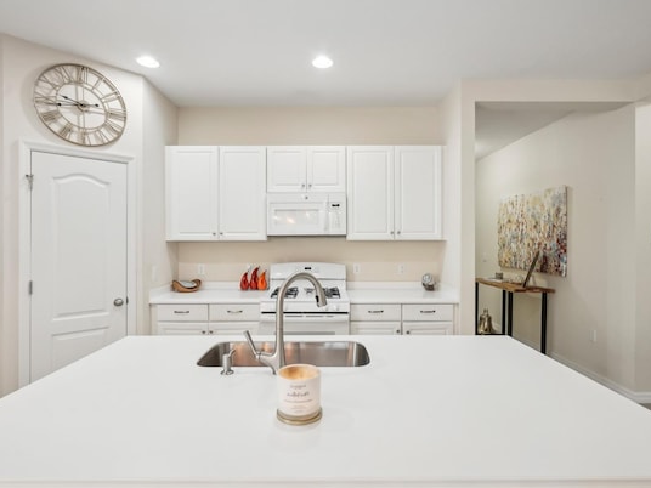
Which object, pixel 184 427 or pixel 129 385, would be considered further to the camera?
pixel 129 385

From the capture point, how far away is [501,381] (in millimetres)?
1248

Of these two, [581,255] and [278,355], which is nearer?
[278,355]

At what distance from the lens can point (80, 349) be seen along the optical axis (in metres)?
2.76

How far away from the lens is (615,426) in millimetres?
935

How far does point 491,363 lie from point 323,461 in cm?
91

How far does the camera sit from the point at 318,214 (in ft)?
11.5

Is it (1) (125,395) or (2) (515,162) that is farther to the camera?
(2) (515,162)

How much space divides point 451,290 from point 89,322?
2.95m

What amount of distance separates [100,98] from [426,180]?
2779 millimetres

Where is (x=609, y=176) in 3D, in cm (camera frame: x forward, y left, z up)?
(345, -259, 61)

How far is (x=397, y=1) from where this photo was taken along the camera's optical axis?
2.15 m

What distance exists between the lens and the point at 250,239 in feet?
11.6

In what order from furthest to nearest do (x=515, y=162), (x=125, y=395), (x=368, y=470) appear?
(x=515, y=162) → (x=125, y=395) → (x=368, y=470)

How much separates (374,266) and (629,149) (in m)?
2.42

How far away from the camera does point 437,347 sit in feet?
5.42

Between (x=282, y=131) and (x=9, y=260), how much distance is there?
2469 millimetres

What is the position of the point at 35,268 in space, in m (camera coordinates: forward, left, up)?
(2.56, 1.97, -0.17)

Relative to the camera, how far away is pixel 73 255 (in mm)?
2720

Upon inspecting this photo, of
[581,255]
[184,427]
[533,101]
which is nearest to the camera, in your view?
[184,427]

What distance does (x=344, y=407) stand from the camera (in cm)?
105

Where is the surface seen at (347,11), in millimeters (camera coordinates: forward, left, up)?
(2237, -132, 1370)

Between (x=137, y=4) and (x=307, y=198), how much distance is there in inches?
73.2
